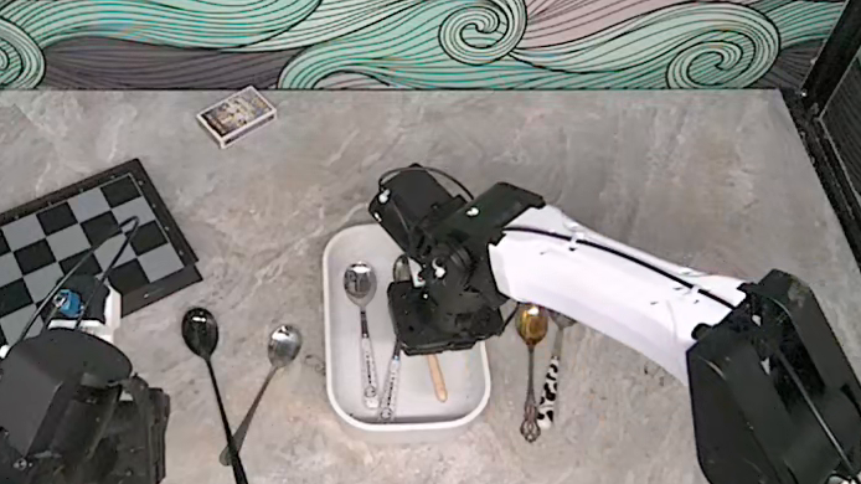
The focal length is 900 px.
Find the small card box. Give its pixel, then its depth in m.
(232, 117), 1.191 m
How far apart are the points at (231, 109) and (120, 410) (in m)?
0.640
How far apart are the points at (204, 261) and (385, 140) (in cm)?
29.2
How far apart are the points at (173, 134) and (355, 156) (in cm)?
24.4
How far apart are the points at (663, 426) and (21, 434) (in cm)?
68.5
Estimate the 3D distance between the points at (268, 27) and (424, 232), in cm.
53.1
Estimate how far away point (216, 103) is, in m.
1.212
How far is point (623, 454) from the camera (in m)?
0.912
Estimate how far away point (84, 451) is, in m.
0.519
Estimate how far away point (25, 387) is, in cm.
49.0
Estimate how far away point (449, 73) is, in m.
1.257
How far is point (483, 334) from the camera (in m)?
0.840
